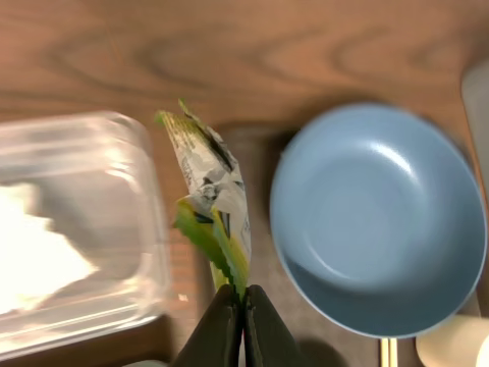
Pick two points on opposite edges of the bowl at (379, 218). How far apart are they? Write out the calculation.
Actual span: about 20.1 cm
Edge pixels: (378, 105), (378, 336)
Apparent span = 336 - 105 = 231 px
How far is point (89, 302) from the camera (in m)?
0.282
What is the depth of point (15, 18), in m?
0.313
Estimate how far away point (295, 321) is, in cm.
30.9
